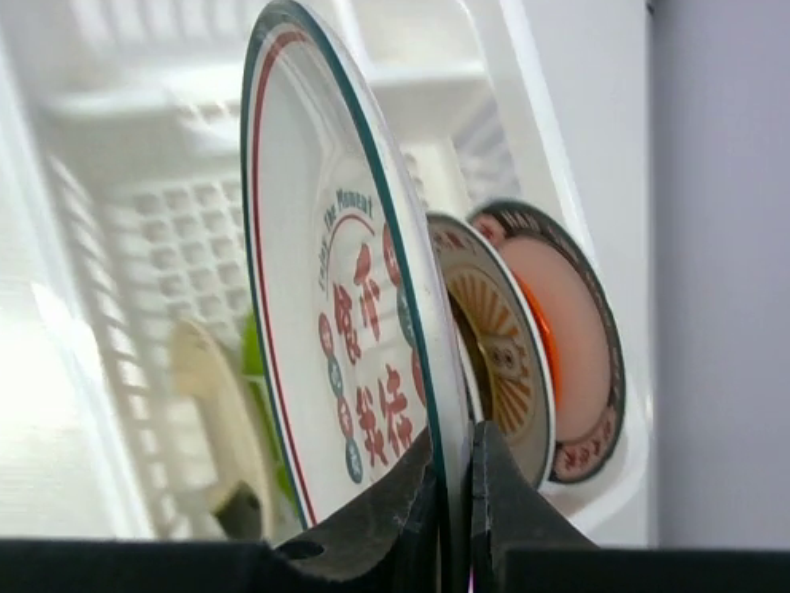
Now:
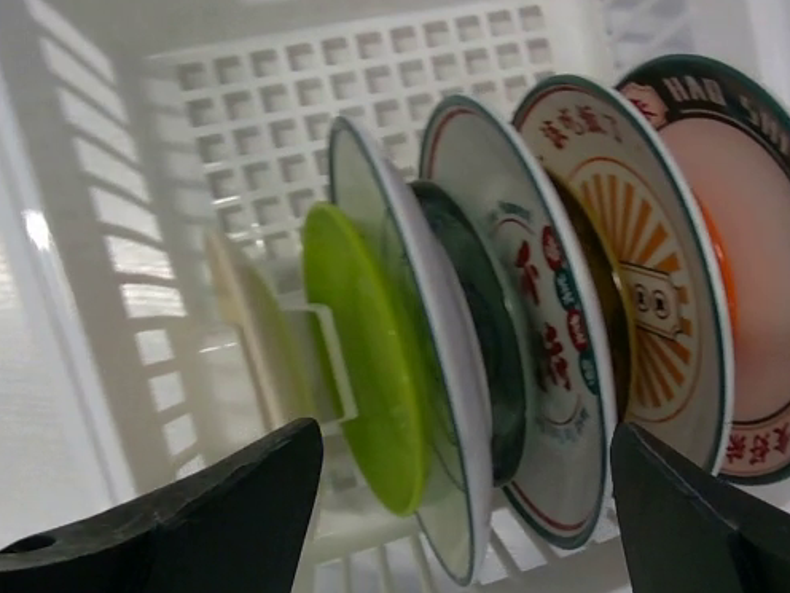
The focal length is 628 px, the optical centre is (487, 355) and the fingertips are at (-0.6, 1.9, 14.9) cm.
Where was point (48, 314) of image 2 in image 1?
[82, 381]
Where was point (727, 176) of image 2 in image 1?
[545, 274]
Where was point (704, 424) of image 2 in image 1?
[540, 439]
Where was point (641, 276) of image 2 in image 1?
[495, 341]
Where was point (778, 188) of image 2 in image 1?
[574, 283]
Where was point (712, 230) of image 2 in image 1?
[537, 309]
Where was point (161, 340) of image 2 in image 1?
[140, 403]
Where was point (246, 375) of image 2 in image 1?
[201, 433]
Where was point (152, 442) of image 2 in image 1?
[148, 478]
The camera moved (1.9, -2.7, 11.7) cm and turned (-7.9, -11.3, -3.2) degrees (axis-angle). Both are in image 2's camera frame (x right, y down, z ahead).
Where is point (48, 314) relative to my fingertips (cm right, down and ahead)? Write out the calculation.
In image 1: (82, 381)
Lens distortion: small
Corrected for the turn = (82, 381) rotated by (7.9, 11.3, 3.2) degrees = (239, 278)
Parallax in x = 239 - 48 = 191 px
Pixels from centre = 239 - 487 = -248 px
Depth = (focal length · move right - pixels from centre · move ahead) / parallax = (628 · 1.9 - (-248) · 11.7) / 191 = (1193.2 - (-2901.6)) / 191 = 4094.8 / 191 = 21.4 cm
Right of the camera ≈ -15.2 cm
Down from the camera ≈ -1.4 cm
From the fingertips = (right, down, depth) - fingertips = (-15.2, -1.4, 21.4) - (-0.6, 1.9, 14.9) = (-14.6, -3.3, 6.5) cm
Would closing now pinch that exact spot? no
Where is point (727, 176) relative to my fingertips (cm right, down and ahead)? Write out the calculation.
In image 1: (545, 274)
Lens distortion: small
Corrected for the turn = (545, 274) rotated by (7.9, 11.3, 3.2) degrees = (685, 186)
Parallax in x = 685 - 727 = -42 px
Pixels from centre = 685 - 487 = 198 px
Depth = (focal length · move right - pixels from centre · move ahead) / parallax = (628 · 1.9 - 198 · 11.7) / (-42) = (1193.2 - 2316.6) / (-42) = -1123.4 / (-42) = 26.7 cm
Right of the camera ≈ 10.3 cm
Down from the camera ≈ -7.7 cm
From the fingertips = (right, down, depth) - fingertips = (10.3, -7.7, 26.7) - (-0.6, 1.9, 14.9) = (10.9, -9.6, 11.8) cm
Would closing now pinch that exact spot? no
